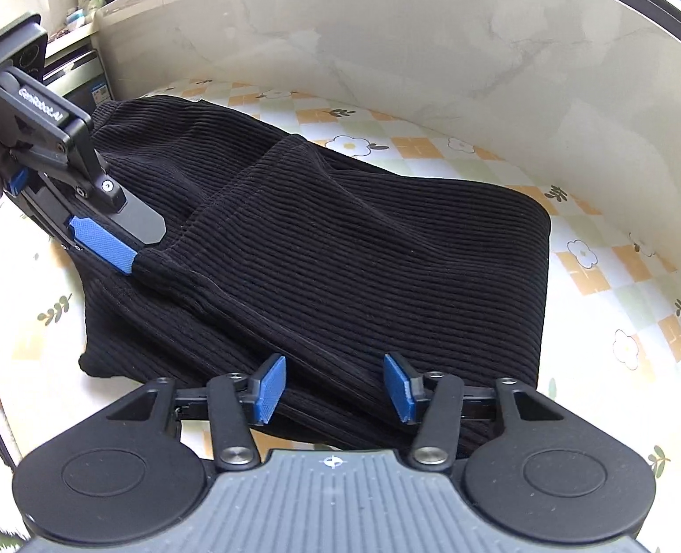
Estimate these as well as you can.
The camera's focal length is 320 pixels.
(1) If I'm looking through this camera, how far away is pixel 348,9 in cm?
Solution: 34.1 centimetres
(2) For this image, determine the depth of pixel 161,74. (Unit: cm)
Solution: 66.8 centimetres
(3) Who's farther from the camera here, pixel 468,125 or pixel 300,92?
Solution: Pixel 300,92
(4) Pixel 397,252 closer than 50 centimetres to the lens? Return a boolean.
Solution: True
